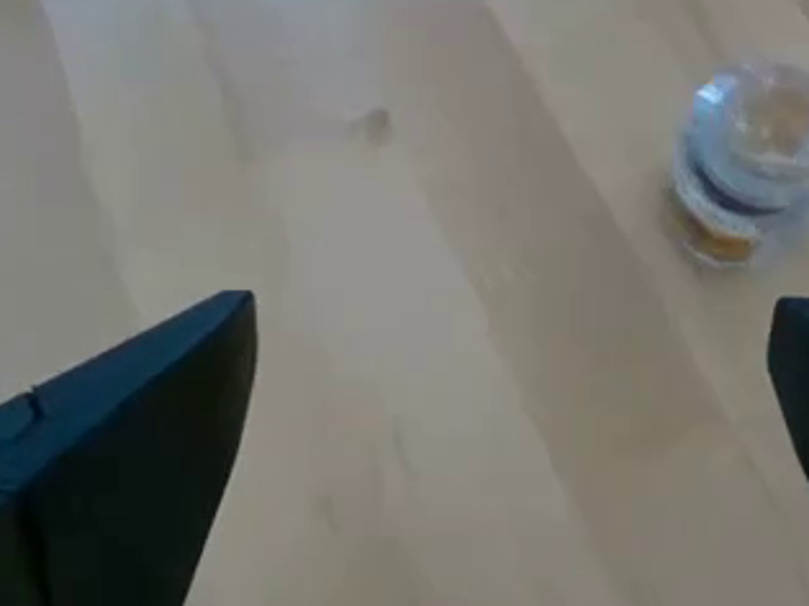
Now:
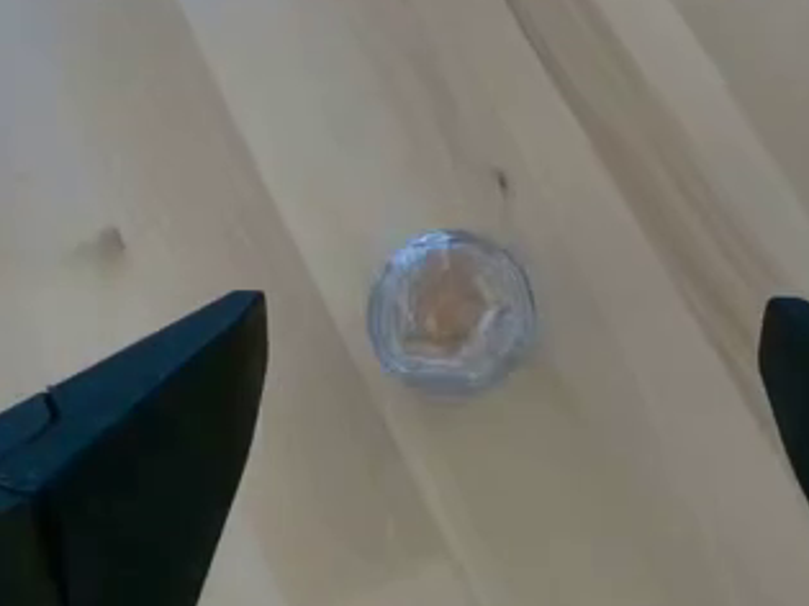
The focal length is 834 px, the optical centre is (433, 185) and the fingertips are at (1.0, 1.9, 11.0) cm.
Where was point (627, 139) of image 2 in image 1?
out of view
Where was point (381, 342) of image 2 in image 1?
[703, 167]
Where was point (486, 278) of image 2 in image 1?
out of view
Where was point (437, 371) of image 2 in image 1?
[770, 177]
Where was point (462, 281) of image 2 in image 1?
[794, 96]
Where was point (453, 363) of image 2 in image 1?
[789, 162]
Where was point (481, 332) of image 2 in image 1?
out of view
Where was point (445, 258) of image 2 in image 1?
[773, 77]
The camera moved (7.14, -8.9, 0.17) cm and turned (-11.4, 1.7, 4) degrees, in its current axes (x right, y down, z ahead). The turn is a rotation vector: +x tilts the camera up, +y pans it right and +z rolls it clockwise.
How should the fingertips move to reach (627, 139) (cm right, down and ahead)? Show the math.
In image 1: out of view, so can't triangulate
Depth ≈ 25.6 cm
Right of the camera = (x - centre x) * depth / focal length = (627 - 433) * 25.6 / 834 = 6.0 cm
Down from the camera = (y - centre y) * depth / focal length = (139 - 185) * 25.6 / 834 = -1.4 cm
Offset = (right, down, depth) - fingertips = (6.0, -1.4, 25.6) - (1.0, 1.9, 11.0) = (5.0, -3.3, 14.6) cm
Between the fingers? no
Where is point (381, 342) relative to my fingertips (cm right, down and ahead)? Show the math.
In image 1: (703, 167)
Lens distortion: small
Without the rotation = (703, 167) rotated by (11.4, -1.7, -4) degrees = (675, -19)
Parallax in y = -19 - 342 = -361 px
Pixels from centre = -19 - 185 = -204 px
Depth = (focal length * move down - pixels from centre * move ahead) / parallax = (834 * (-8.9) - (-204) * 0.17) / (-361) = (-7422.6 - (-34.68)) / (-361) = -7387.92 / (-361) = 20.5 cm
Right of the camera = (x - centre x) * depth / focal length = (381 - 433) * 20.5 / 834 = -1.3 cm
Down from the camera = (y - centre y) * depth / focal length = (342 - 185) * 20.5 / 834 = 3.9 cm
Offset = (right, down, depth) - fingertips = (-1.3, 3.9, 20.5) - (1.0, 1.9, 11.0) = (-2.3, 2.0, 9.5) cm
Between the fingers? no
